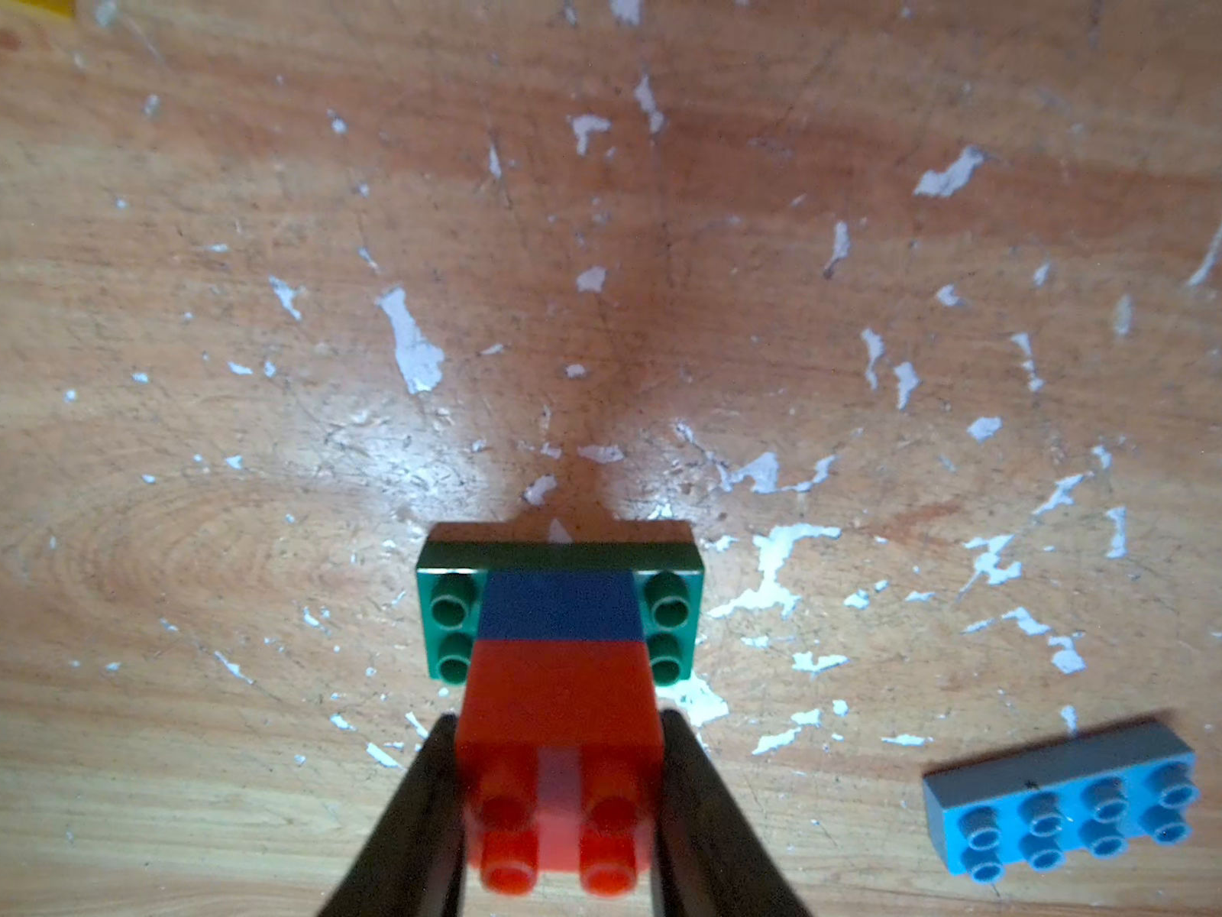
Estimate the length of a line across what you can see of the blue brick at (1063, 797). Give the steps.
Real span ≈ 3.1 cm
Opposite edges: (1052, 745), (1074, 849)
Span in the image = √((1074 − 1052)² + (849 − 745)²) = 106 px
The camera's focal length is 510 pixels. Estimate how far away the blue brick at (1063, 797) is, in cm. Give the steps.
Distance = focal length × real span / span in the image = 510 × 3.1 / 106 = 14.9 cm
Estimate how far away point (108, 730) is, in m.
0.147
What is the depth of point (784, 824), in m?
0.163
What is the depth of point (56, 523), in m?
0.119
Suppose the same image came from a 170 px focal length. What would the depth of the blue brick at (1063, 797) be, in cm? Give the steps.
Distance = focal length × real span / span in the image = 170 × 3.1 / 106 = 5.0 cm
